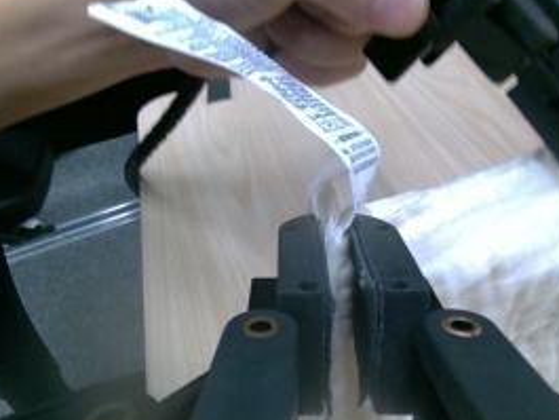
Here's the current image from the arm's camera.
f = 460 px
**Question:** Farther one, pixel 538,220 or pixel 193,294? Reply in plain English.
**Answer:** For pixel 538,220 versus pixel 193,294, the deeper object is pixel 193,294.

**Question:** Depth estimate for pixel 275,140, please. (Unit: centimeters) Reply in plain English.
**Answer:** Pixel 275,140 is at a depth of 34.1 cm.

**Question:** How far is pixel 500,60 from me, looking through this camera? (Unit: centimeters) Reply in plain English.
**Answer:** The scene depth at pixel 500,60 is 13.3 cm.

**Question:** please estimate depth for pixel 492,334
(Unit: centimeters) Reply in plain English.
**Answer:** The distance between the lens and pixel 492,334 is 6.5 cm.

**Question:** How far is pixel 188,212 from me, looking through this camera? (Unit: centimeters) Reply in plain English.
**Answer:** Pixel 188,212 lies at roughly 30.6 cm from the camera.

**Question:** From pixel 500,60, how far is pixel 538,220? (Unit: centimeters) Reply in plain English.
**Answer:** Measured in 3D, the distance from pixel 500,60 to pixel 538,220 is 5.0 cm.

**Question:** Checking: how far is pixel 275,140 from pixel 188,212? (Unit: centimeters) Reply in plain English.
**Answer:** Pixel 275,140 and pixel 188,212 sit about 8.5 cm from each other.

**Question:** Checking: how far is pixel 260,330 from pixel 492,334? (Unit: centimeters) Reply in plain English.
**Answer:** Going straight from pixel 260,330 to pixel 492,334 covers 3.4 cm.

